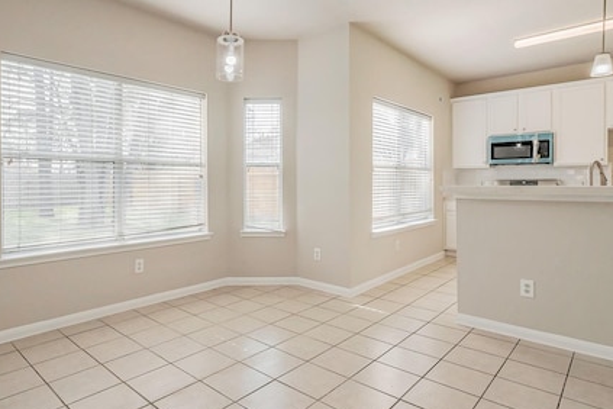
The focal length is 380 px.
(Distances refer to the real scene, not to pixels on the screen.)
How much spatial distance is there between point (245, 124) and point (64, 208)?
6.84ft

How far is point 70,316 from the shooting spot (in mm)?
3032

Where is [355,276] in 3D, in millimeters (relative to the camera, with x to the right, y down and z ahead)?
(490, 748, 4189)

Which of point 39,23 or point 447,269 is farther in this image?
point 447,269

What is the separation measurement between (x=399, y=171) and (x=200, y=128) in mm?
2709

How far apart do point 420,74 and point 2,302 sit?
17.8 feet

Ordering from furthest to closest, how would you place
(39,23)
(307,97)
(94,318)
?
(307,97) → (94,318) → (39,23)

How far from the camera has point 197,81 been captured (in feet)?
12.8

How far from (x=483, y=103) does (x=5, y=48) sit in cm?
610

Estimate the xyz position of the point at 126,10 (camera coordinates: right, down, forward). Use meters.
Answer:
(-1.66, -1.78, 3.23)

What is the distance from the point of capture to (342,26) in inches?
154

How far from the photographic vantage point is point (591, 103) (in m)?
5.34

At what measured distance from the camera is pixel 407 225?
5.26m

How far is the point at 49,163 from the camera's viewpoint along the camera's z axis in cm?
286

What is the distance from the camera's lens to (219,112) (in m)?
4.15

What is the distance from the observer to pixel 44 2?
2.70m

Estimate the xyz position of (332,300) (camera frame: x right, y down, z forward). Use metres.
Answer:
(0.23, 0.96, 3.96)

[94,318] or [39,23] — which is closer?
[39,23]

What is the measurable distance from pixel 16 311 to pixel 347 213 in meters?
3.01

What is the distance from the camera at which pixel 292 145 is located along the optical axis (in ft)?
14.2

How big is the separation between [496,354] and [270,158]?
109 inches

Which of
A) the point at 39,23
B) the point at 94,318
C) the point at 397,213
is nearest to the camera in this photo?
the point at 39,23
